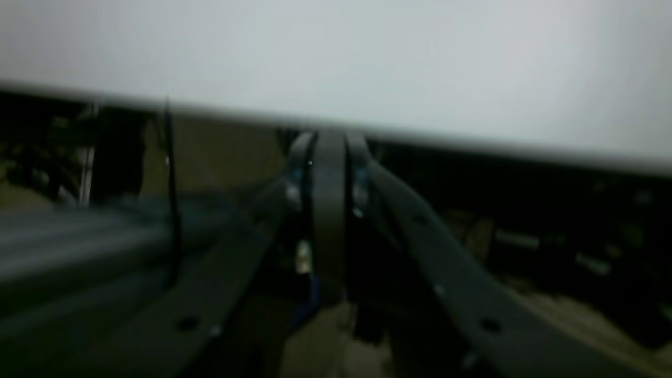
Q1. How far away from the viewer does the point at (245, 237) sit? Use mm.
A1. 78mm

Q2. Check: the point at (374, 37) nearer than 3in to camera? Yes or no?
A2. no

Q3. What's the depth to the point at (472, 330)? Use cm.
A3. 5.4cm

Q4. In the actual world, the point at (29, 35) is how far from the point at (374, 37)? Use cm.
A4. 19.7cm

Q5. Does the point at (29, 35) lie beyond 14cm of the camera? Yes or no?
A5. yes

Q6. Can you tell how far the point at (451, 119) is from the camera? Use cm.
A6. 13.9cm

